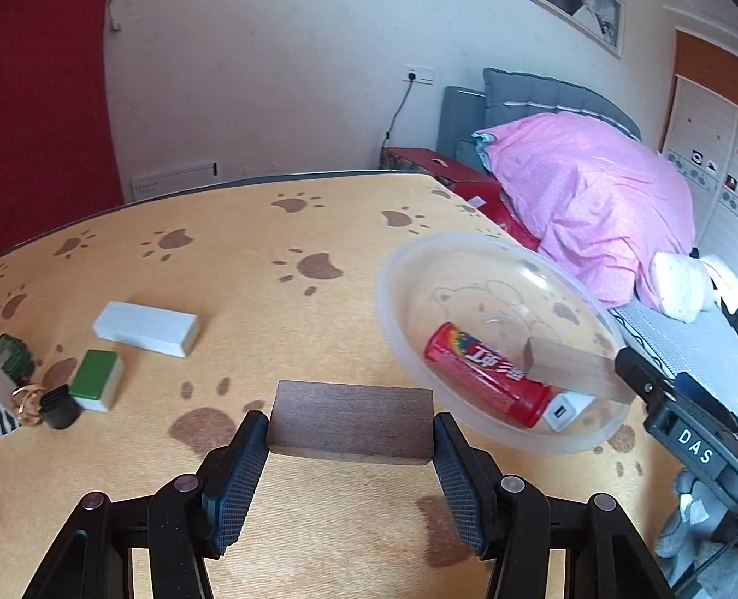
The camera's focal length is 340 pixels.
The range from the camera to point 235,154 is 1.33 metres.
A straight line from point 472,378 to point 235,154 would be 1.48 metres long.
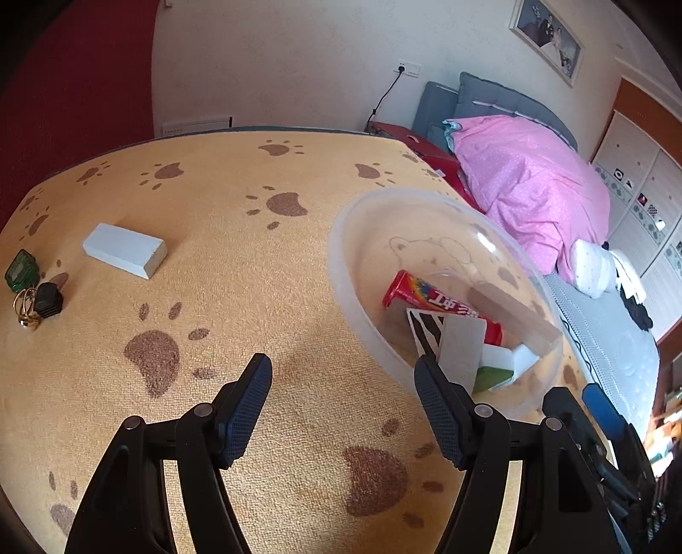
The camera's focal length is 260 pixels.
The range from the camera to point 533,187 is 0.82 metres.
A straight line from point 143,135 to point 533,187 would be 1.77 metres long.
